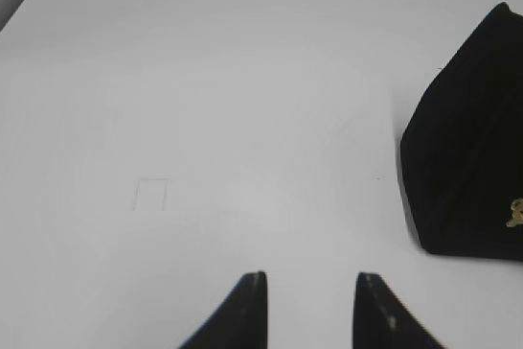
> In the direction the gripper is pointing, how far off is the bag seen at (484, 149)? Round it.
about 0.25 meters
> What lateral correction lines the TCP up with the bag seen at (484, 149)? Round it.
right by 0.14 meters
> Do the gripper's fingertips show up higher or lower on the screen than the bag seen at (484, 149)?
lower
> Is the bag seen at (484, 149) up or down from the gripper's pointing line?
down
